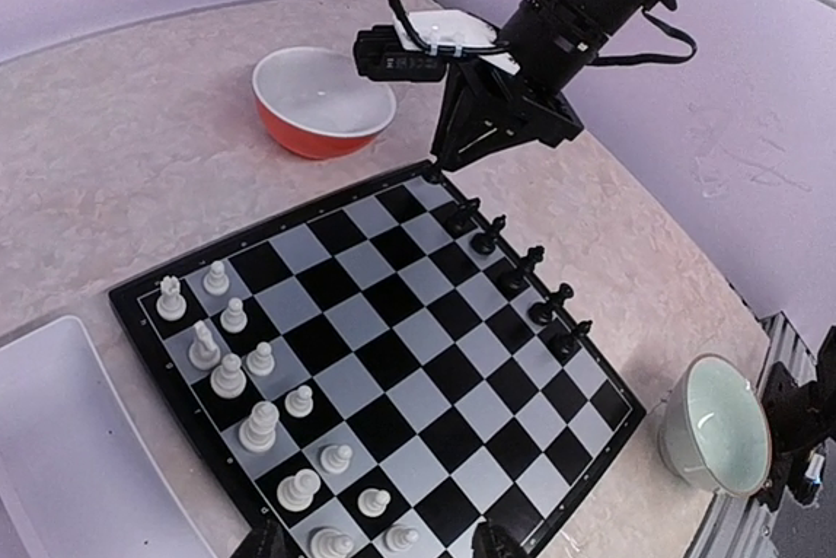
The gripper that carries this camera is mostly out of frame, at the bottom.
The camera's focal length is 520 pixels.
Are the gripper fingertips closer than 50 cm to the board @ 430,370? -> Yes
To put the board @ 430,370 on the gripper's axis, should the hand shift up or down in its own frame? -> Down
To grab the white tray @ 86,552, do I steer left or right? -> Left
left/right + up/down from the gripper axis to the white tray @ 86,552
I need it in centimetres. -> Left: 14.9 cm; down: 12.8 cm
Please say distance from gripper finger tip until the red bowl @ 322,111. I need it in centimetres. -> 39.5 cm
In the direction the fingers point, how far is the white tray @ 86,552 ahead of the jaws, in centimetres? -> 7.4 cm
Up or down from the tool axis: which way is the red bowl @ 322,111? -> Up
